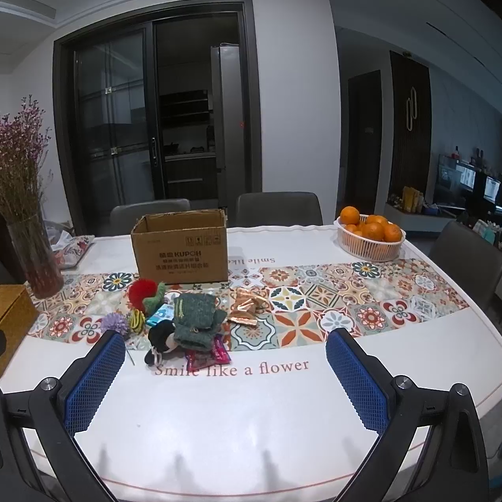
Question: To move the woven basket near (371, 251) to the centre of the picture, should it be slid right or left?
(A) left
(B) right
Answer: A

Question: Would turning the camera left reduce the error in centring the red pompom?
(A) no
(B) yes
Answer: B

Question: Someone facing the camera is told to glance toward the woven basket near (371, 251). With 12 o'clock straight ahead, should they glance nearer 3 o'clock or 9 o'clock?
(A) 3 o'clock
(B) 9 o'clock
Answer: B

